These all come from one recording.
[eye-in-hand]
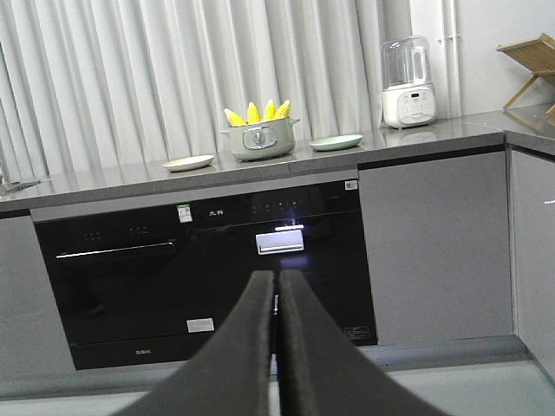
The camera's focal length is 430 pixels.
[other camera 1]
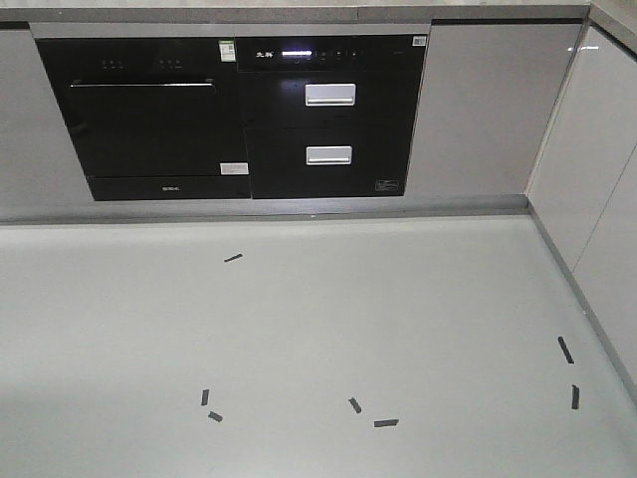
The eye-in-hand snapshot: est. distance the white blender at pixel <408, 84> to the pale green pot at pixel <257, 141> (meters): 0.73
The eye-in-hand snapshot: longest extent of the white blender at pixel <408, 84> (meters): 0.37
